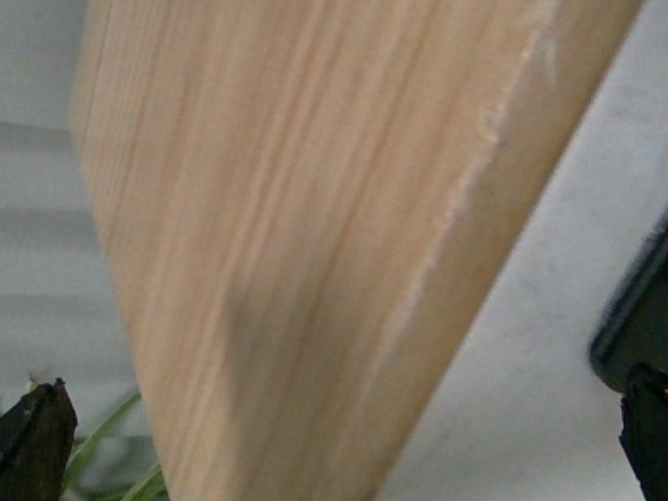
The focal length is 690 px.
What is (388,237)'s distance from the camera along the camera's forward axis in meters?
0.10

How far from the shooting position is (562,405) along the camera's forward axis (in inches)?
4.57

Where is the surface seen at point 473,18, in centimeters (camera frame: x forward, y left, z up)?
(8.4, -1.7, 2.8)

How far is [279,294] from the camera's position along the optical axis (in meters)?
0.12

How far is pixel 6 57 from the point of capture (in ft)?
1.05

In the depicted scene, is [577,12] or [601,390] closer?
[577,12]

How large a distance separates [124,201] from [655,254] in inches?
6.49

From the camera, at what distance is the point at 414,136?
0.302 ft

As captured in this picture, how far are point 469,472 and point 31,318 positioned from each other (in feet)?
1.27

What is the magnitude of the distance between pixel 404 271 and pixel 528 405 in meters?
0.04

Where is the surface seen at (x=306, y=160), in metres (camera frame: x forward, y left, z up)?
(0.115, 0.005, 0.015)

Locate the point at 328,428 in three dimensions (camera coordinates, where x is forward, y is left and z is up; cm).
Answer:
(10.5, 0.1, -2.7)

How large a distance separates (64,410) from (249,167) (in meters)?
0.06

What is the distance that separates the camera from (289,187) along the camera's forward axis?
119 millimetres

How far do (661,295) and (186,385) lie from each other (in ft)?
0.33

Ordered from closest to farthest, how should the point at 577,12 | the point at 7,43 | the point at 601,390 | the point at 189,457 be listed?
1. the point at 577,12
2. the point at 601,390
3. the point at 189,457
4. the point at 7,43

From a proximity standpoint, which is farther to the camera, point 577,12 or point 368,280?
point 368,280

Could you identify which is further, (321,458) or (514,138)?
(321,458)

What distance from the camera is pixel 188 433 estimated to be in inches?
6.06

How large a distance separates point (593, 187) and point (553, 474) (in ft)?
0.20

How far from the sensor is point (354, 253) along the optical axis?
101 mm

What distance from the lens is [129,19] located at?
9.15 inches

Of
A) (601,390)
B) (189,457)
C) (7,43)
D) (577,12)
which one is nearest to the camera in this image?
(577,12)
